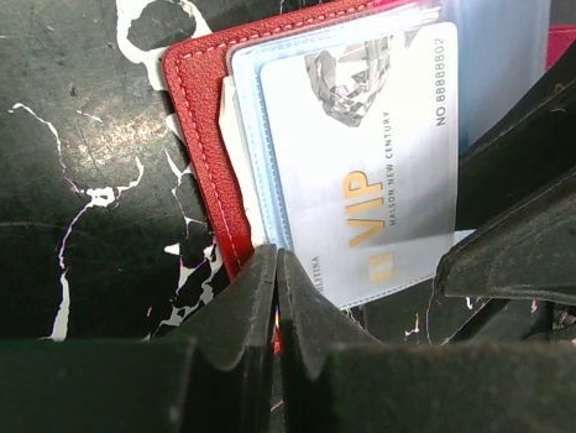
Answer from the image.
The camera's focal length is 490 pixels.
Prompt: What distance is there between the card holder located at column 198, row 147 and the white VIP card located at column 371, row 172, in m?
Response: 0.050

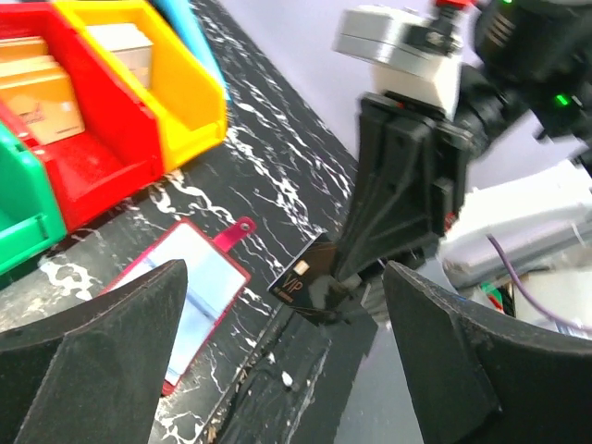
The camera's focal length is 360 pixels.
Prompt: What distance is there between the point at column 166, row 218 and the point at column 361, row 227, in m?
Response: 0.234

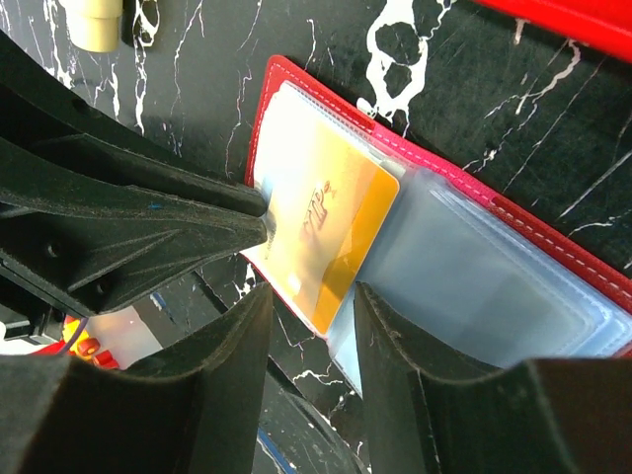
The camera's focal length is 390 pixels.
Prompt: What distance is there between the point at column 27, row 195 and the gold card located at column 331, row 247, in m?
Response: 0.100

